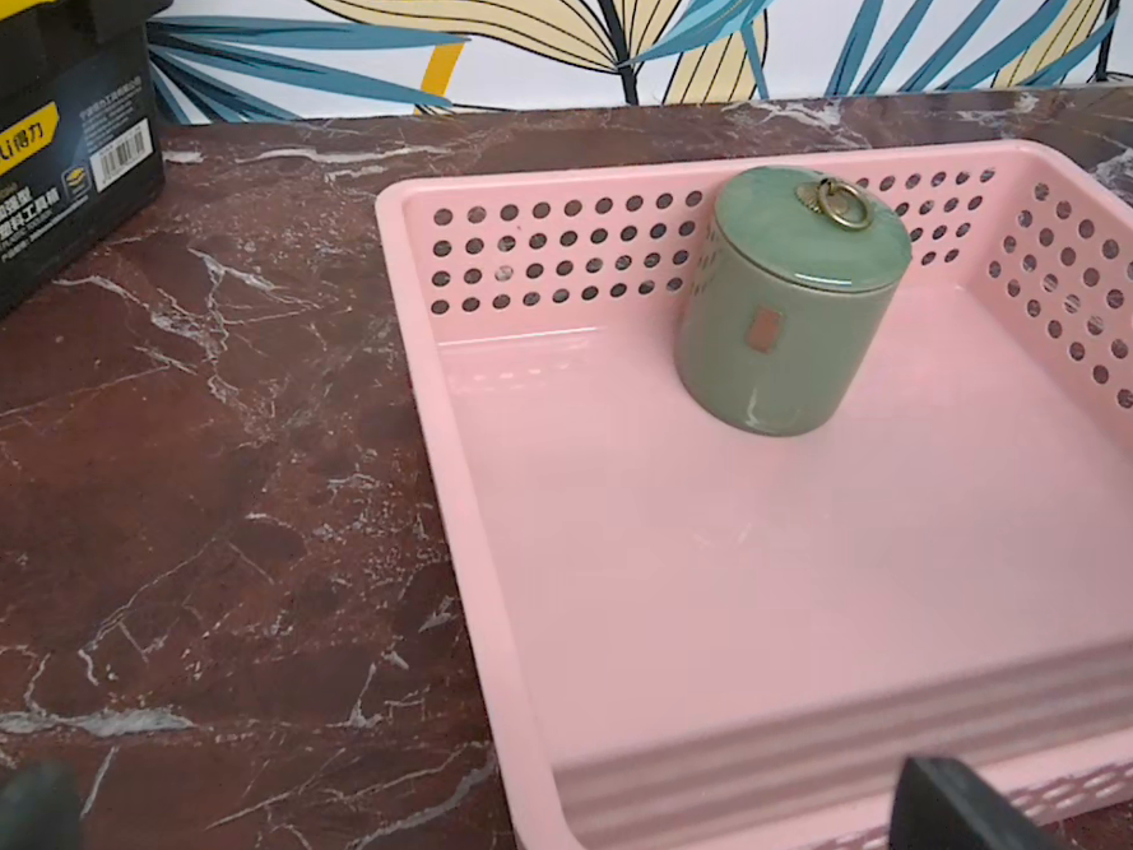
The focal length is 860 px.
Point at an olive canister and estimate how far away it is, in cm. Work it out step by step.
Location: (803, 263)
Opposite edges: (721, 418), (838, 179)
Size in pixels = sqrt((838 - 721)^2 + (418 - 179)^2) = 266 px
True size ≈ 10.7 cm
Depth = focal length * true size / size in pixels = 860 * 10.7 / 266 = 34.6 cm
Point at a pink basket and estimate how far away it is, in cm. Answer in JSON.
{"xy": [1109, 581], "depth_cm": 34.1}
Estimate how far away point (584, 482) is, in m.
0.356
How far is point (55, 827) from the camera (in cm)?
9.1
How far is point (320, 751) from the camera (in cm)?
27.3
